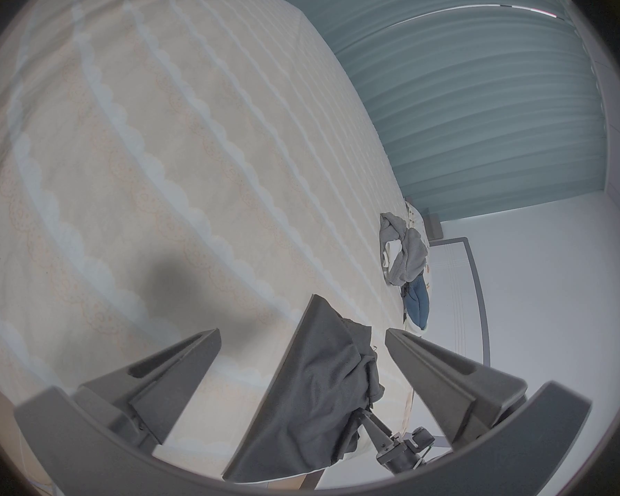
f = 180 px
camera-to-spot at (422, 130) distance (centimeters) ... 107.5
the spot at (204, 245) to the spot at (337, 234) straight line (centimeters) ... 21.7
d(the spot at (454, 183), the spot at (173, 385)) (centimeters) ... 187.6
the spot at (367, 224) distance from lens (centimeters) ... 43.8
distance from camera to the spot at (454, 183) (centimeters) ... 125.5
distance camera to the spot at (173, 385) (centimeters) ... 4.6
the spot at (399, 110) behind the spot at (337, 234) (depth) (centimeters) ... 73.7
